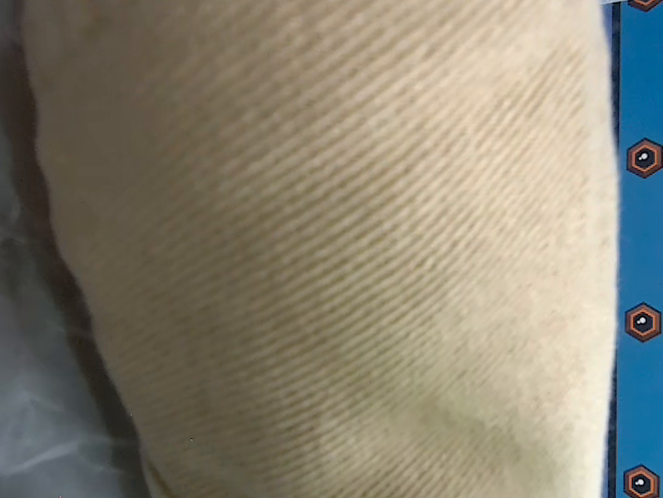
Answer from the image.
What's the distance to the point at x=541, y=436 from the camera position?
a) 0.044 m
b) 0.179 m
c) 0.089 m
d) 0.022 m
c
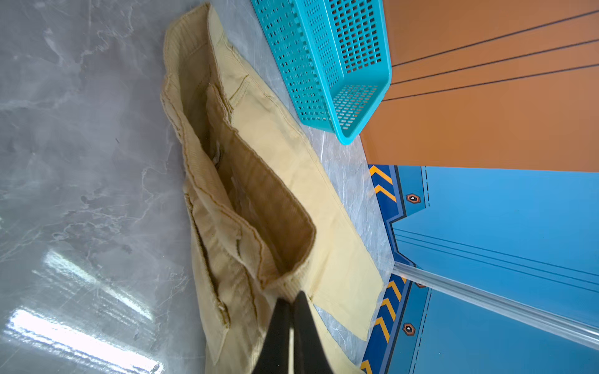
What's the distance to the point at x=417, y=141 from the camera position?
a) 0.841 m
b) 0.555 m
b
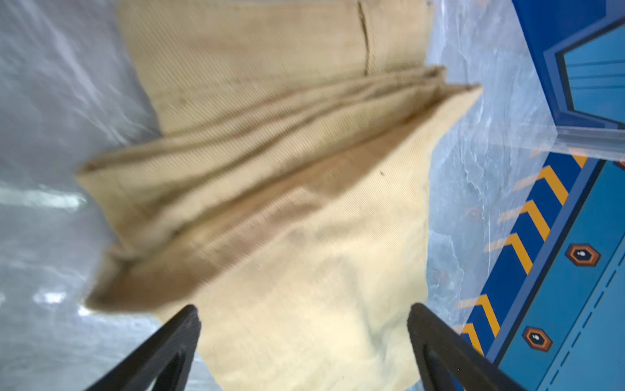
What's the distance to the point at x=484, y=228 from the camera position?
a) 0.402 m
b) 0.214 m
a
